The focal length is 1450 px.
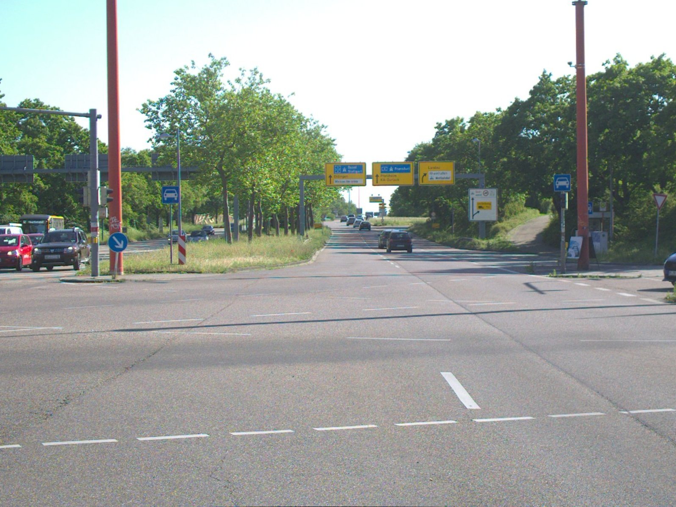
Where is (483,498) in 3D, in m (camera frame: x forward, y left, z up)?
(8.59, -0.86, -1.44)

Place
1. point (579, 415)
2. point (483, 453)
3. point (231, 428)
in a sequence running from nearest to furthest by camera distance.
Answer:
point (483, 453) → point (231, 428) → point (579, 415)

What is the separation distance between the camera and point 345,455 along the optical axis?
33.6ft

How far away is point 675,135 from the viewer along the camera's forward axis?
242 feet

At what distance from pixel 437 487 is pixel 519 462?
112cm

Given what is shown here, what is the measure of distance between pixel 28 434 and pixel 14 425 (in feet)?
1.96

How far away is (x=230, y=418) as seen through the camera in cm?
1190

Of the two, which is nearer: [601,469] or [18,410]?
[601,469]

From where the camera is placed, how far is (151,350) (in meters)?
18.2

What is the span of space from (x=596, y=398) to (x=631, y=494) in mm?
4836

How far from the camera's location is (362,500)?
28.0 feet

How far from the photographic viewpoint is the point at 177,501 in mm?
8427

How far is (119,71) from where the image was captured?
47926 mm

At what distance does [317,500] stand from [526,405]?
15.8ft

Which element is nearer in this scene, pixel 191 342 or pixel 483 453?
pixel 483 453

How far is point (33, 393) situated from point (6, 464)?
386 centimetres

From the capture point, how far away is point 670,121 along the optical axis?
7230 cm

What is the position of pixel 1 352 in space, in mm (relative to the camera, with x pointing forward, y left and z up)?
(17947, 4176, -1229)

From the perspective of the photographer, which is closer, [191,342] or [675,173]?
[191,342]

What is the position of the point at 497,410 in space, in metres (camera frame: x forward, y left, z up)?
(12.69, -1.39, -1.36)

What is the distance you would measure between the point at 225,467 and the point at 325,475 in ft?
2.37

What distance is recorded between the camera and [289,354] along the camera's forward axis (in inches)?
701

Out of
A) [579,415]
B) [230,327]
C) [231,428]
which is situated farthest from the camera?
[230,327]
